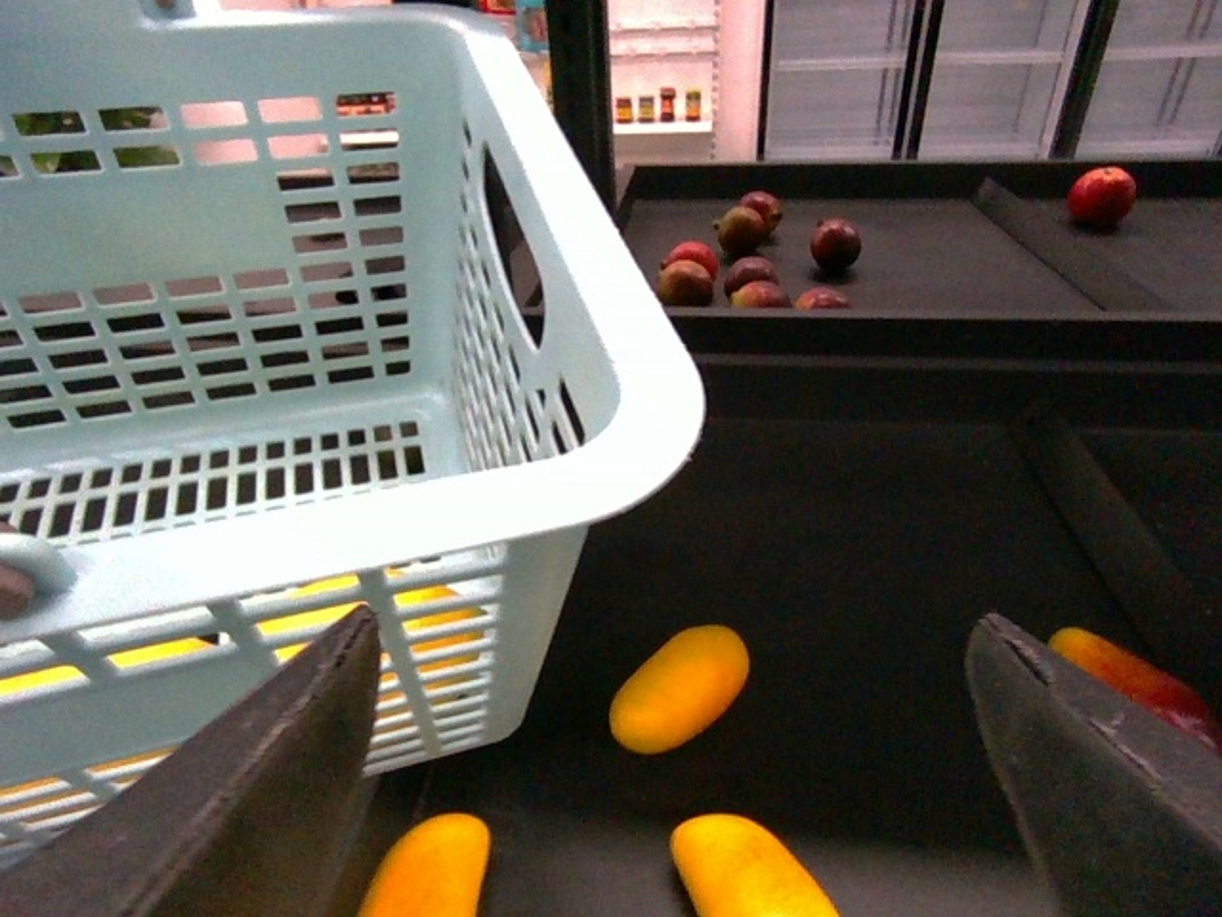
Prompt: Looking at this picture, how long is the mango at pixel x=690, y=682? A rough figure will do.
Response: 11 centimeters

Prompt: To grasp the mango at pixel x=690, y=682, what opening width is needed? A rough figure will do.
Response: 6 centimeters

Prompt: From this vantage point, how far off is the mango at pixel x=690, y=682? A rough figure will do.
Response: 52 centimeters

